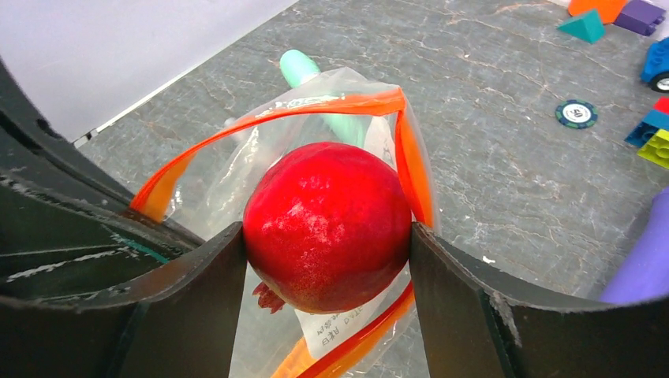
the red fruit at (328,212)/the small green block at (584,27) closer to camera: The red fruit
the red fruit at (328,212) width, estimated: 2.6 inches
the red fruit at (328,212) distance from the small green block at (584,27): 18.7 inches
